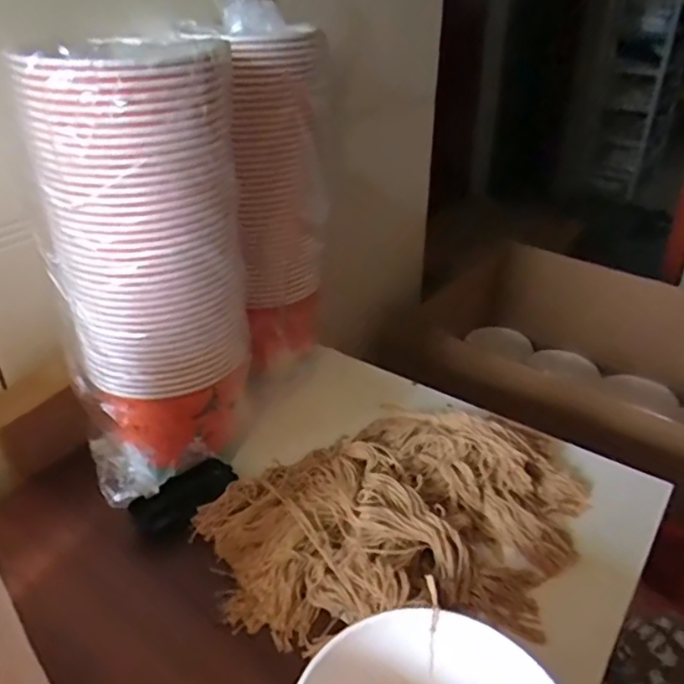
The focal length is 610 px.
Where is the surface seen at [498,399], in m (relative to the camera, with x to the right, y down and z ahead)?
(0.305, 0.112, 1.189)

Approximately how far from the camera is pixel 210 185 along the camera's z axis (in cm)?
50.9

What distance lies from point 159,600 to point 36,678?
12.0cm

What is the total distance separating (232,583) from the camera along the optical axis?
56.3 centimetres

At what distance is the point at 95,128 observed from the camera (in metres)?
0.444

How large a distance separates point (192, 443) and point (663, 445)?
2.585ft

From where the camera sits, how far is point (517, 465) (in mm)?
640

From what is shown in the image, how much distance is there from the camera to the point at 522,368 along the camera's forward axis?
1091mm

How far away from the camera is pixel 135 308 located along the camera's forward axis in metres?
0.534

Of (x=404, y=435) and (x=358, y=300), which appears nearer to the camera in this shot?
(x=404, y=435)

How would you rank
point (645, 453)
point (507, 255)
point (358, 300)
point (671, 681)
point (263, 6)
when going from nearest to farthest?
point (671, 681)
point (263, 6)
point (645, 453)
point (507, 255)
point (358, 300)

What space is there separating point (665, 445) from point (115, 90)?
3.210 feet

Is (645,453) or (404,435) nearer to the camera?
(404,435)

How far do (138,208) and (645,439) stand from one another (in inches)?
36.12

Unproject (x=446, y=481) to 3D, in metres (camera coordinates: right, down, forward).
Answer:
(0.108, 0.144, 0.633)

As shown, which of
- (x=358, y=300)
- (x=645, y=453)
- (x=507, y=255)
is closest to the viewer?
(x=645, y=453)

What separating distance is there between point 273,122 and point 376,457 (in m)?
0.371

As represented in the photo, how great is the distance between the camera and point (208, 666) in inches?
19.67

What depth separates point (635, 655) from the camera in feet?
1.660

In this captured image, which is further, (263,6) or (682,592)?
(682,592)

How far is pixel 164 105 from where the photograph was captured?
1.468 feet

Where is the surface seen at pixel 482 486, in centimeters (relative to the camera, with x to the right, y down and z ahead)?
(14.3, 14.7, 62.2)

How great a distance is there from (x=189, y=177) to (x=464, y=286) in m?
1.285
